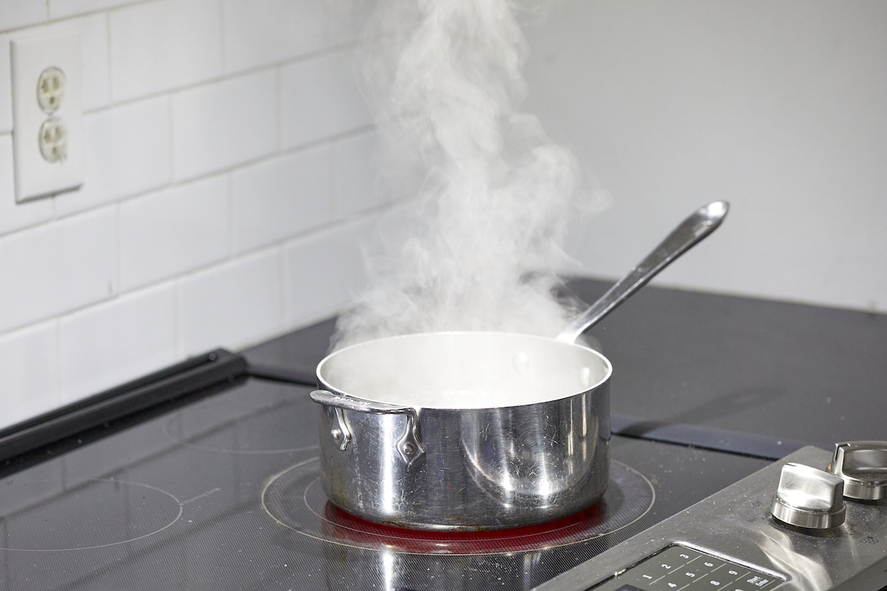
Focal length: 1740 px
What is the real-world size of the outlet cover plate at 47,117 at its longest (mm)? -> 119 millimetres
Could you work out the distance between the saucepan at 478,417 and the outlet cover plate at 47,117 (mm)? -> 449 millimetres
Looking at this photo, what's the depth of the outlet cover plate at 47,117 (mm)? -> 1283 millimetres
